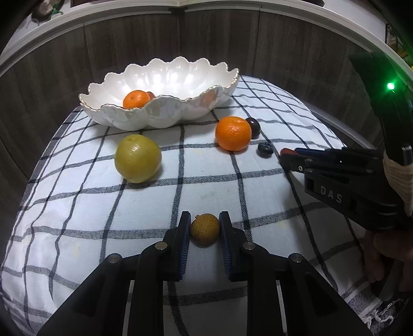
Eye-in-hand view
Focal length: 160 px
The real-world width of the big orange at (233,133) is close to 4.3 cm.
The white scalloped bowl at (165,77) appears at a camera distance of 31.7 cm.
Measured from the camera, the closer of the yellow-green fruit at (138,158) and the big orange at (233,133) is the yellow-green fruit.
